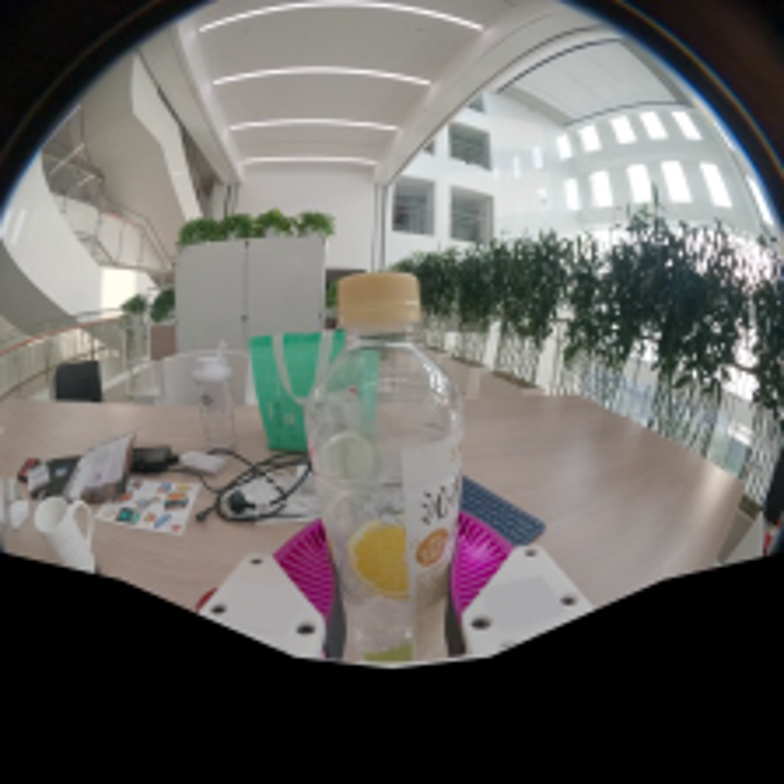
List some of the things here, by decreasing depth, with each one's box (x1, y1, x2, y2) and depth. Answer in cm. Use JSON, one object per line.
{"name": "green hanging plant", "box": [294, 210, 336, 238], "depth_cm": 271.2}
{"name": "green hanging plant", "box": [252, 210, 298, 238], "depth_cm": 257.4}
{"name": "white cabinet", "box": [175, 238, 326, 354], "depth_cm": 254.9}
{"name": "green hanging plant", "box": [150, 287, 175, 322], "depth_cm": 249.5}
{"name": "green hanging plant", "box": [220, 214, 256, 238], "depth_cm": 247.8}
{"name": "green hanging plant", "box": [178, 217, 224, 248], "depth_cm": 233.8}
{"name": "green tote bag", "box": [248, 329, 343, 452], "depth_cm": 58.5}
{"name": "black cable", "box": [196, 448, 312, 522], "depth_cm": 57.9}
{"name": "clear water bottle", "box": [192, 343, 234, 448], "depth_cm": 54.9}
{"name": "black power adapter", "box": [130, 448, 178, 472], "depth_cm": 47.3}
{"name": "blue keyboard", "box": [462, 476, 546, 546], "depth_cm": 42.6}
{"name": "sticker sheet", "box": [98, 480, 200, 536], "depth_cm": 38.6}

